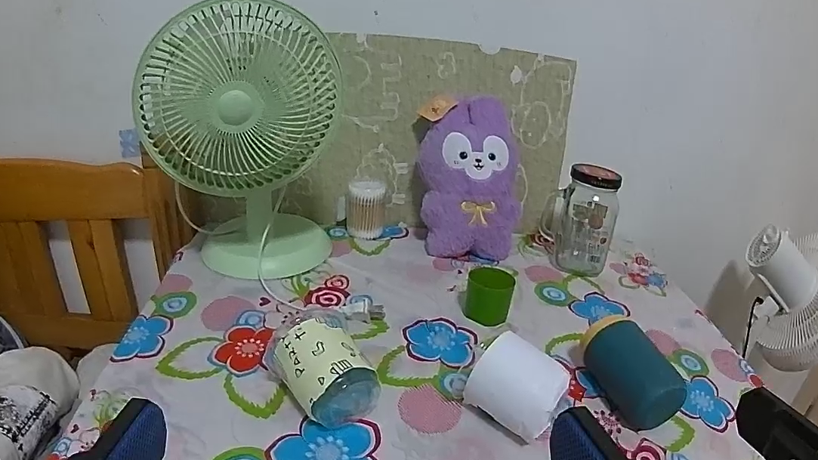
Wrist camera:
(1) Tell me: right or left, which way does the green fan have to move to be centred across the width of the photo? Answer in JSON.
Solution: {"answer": "right"}
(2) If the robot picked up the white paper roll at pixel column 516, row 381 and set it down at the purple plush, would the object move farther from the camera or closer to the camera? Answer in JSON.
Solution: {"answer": "farther"}
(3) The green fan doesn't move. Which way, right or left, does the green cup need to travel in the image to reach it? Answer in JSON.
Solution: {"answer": "left"}
